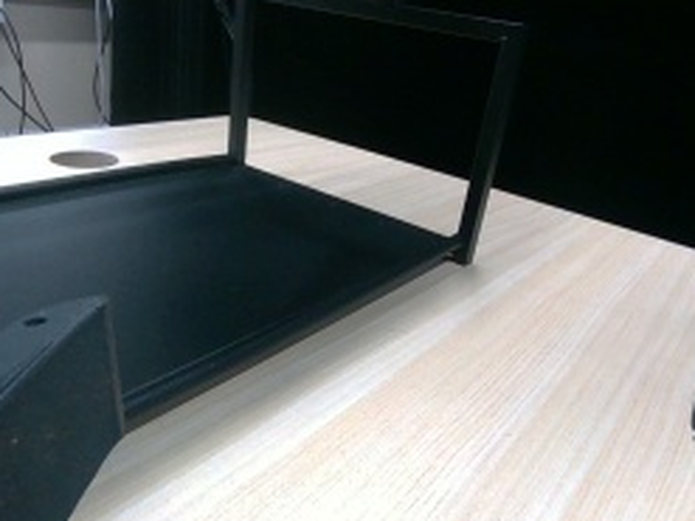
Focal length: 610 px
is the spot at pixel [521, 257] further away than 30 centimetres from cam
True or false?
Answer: true
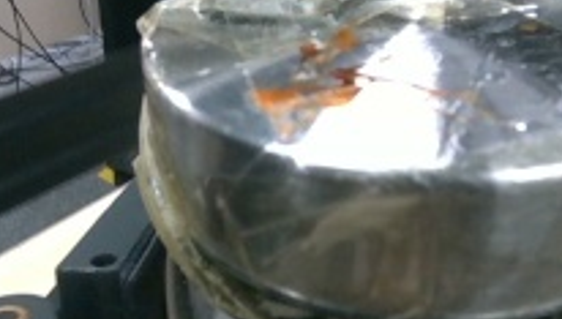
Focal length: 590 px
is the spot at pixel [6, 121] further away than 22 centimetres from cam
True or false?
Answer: true
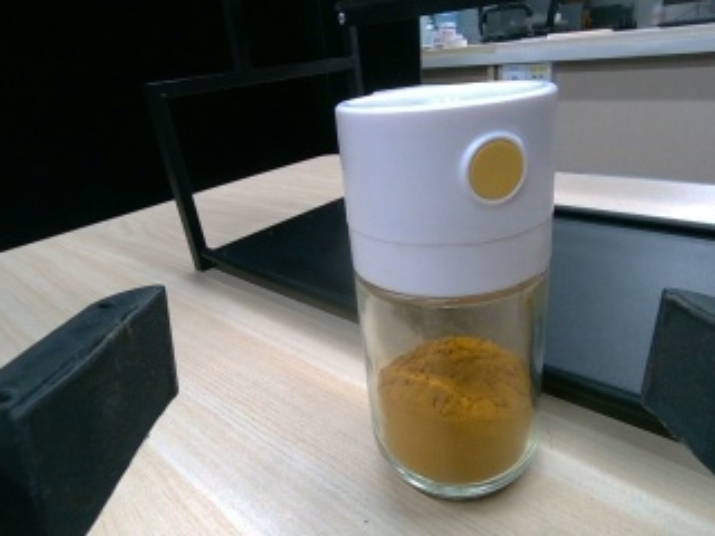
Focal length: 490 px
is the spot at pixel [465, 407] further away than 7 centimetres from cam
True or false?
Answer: true
